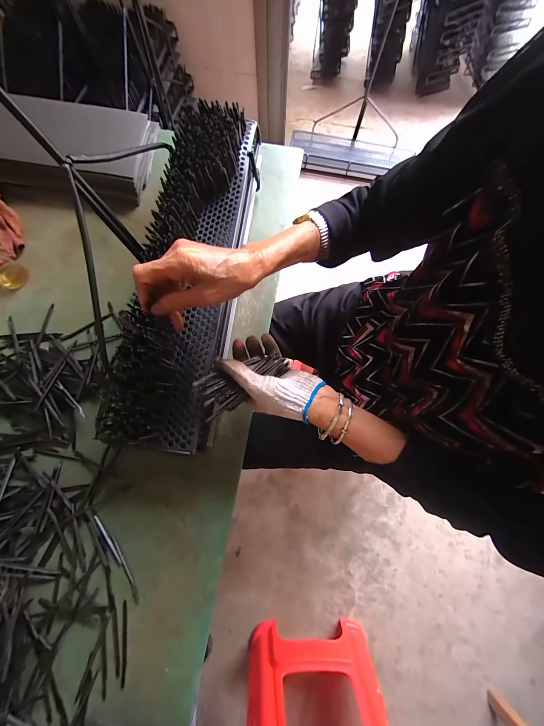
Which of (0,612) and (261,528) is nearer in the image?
(0,612)

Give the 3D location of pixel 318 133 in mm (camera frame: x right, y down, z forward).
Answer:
(235, -1163, 1267)

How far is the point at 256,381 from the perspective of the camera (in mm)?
312

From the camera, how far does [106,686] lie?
0.370 meters

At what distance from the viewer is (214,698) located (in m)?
0.837

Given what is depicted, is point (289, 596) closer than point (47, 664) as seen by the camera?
No

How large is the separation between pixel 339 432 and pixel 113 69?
4.263ft

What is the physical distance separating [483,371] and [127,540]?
537 millimetres

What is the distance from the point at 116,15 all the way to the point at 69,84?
0.266 metres

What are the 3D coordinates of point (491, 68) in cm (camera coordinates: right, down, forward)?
(107.1, -143.4, 121.6)

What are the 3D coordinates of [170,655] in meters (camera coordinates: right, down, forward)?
(-0.155, 0.443, 0.379)

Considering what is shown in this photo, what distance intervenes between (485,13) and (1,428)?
7.152 ft

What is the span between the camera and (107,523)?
1.341ft

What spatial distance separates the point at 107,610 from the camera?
38.8cm

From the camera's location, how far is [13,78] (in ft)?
2.666

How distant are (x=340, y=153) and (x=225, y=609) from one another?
1.991 metres

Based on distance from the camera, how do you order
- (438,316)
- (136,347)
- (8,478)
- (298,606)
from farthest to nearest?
(298,606) → (8,478) → (136,347) → (438,316)

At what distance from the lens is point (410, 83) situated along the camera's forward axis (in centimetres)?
156.9

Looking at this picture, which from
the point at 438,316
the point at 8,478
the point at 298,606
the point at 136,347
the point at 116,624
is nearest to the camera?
the point at 438,316

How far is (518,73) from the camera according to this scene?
161 millimetres

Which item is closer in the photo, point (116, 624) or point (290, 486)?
point (116, 624)

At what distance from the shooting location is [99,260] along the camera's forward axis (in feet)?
1.628

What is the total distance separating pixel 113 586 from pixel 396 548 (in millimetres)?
982
